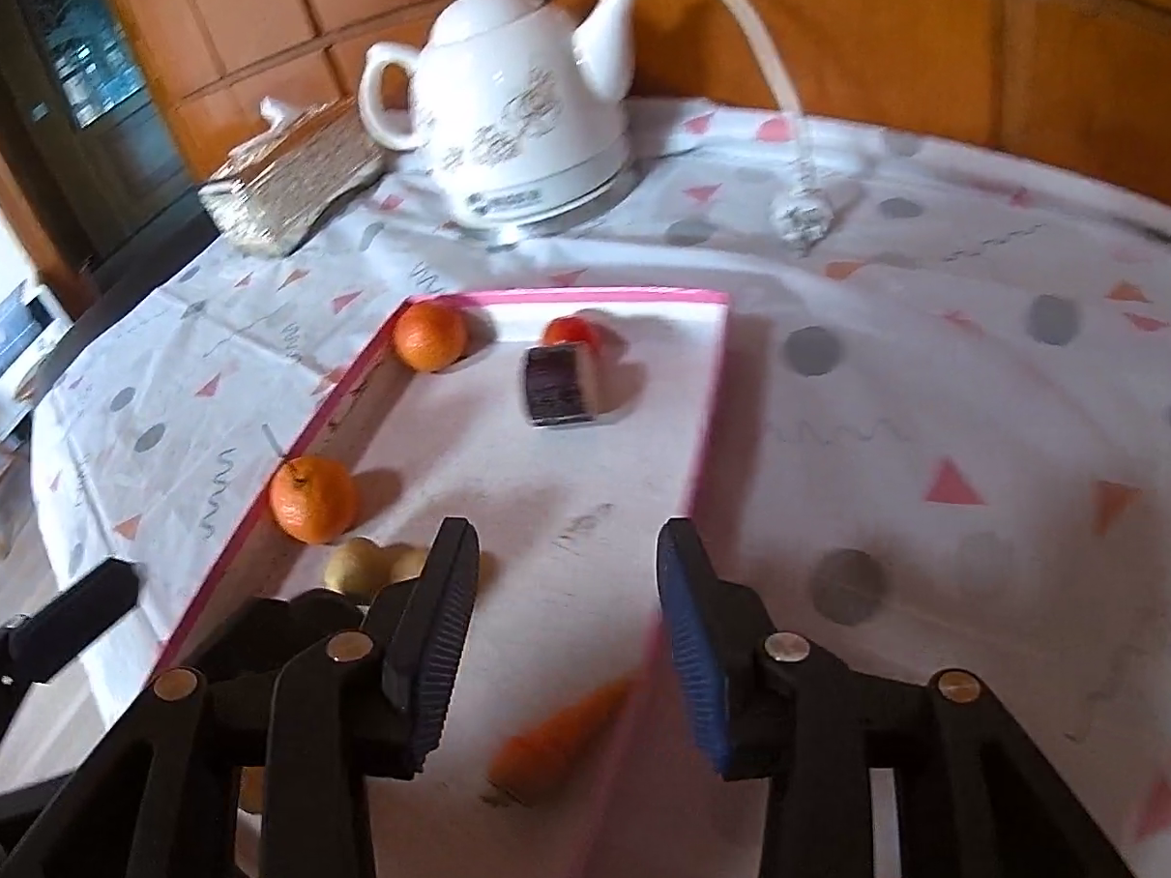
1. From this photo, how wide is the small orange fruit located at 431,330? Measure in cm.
It's about 4.0 cm across.
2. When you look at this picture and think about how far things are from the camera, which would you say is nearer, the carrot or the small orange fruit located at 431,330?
That would be the carrot.
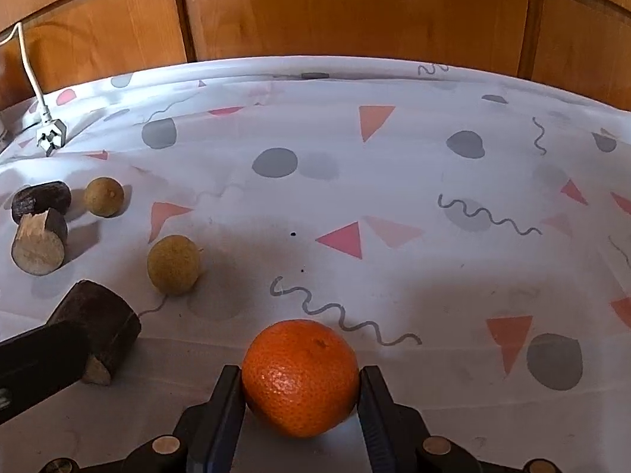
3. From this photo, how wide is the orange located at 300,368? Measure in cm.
It's about 3.7 cm across.
